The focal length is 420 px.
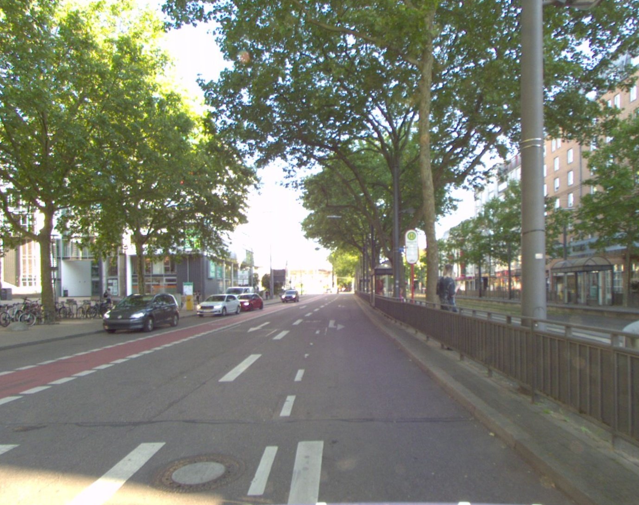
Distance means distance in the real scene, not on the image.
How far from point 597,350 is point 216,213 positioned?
29.8 meters

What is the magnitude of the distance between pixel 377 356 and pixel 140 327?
10.9 m

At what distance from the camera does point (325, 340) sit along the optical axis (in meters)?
13.5

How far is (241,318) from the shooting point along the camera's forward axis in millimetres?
25346

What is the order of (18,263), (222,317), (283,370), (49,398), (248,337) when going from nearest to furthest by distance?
(49,398), (283,370), (248,337), (222,317), (18,263)

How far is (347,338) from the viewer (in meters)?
13.8

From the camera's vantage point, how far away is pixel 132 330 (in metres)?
16.5

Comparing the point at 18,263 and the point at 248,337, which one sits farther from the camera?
the point at 18,263

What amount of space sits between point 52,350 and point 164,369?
6.22 m

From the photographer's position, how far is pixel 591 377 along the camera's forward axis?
3607mm

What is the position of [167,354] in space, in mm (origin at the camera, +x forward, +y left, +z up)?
(11342, 4158, -2805)

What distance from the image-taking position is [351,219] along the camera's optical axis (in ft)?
172

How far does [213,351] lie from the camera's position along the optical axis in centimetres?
1165

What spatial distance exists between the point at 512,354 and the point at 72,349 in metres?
13.1

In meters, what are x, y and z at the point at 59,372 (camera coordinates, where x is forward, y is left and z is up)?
(9.10, 5.73, -2.65)

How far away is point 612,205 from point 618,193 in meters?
1.55

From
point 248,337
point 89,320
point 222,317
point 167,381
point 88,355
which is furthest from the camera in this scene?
point 222,317

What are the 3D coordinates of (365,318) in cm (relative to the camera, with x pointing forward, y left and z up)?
(2212, -236, -353)

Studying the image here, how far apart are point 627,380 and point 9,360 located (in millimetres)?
13376

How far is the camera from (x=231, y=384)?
741cm

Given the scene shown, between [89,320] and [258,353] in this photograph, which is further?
[89,320]

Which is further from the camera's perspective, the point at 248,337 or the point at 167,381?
the point at 248,337

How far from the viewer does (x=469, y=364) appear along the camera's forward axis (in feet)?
22.8
